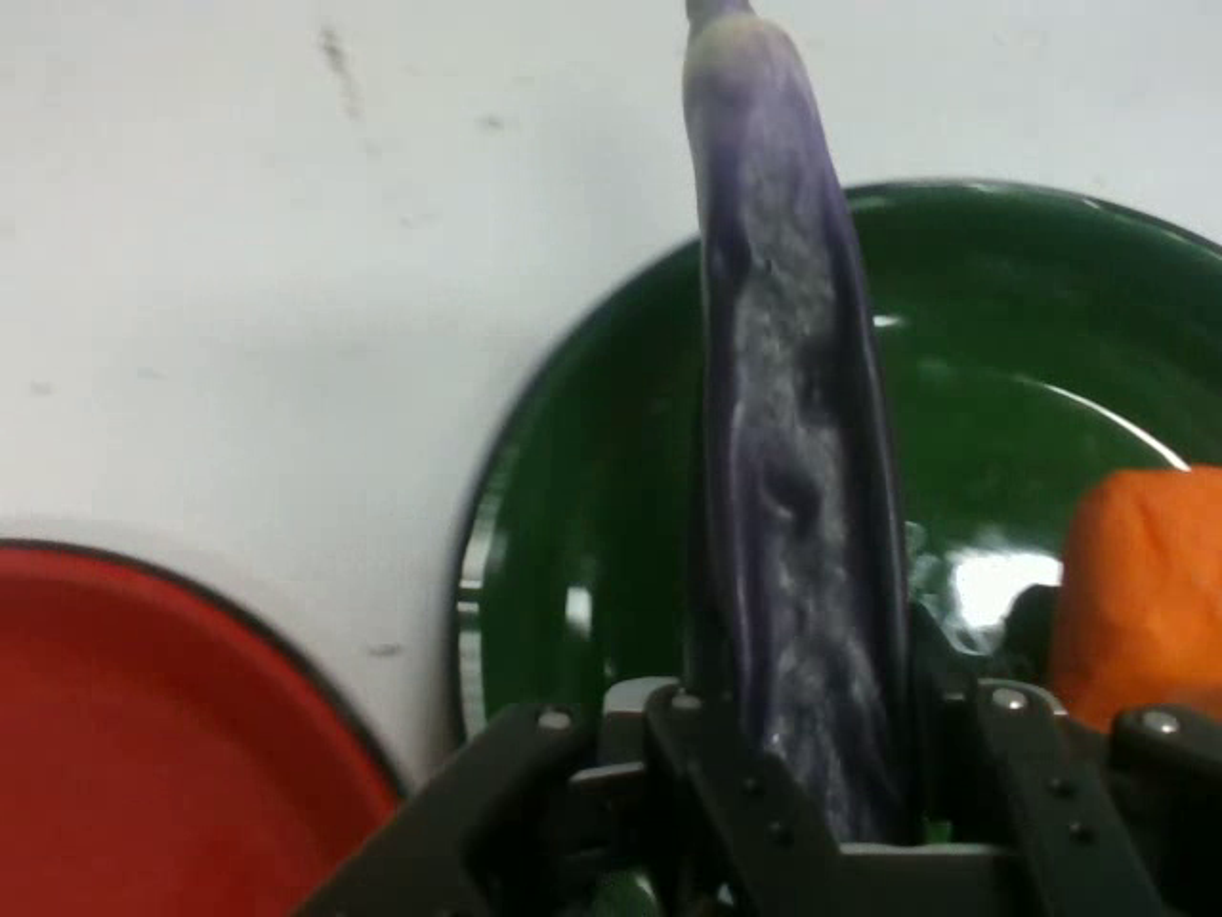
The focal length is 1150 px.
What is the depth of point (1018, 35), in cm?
34.0
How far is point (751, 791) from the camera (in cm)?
11.0
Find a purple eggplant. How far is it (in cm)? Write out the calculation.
Position in the image: (804, 526)
Edge pixels: (704, 427), (885, 415)
Size in the image = √((885 − 704)² + (427 − 415)²) = 181 px
Real size ≈ 2.8 cm
Distance = focal length × real size ÷ size in the image = 1150 × 2.8 ÷ 181 = 17.8 cm
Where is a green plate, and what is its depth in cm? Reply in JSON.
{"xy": [1051, 319], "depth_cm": 28.6}
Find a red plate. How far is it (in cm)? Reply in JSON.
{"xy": [184, 772], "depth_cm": 26.1}
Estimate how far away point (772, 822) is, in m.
0.104
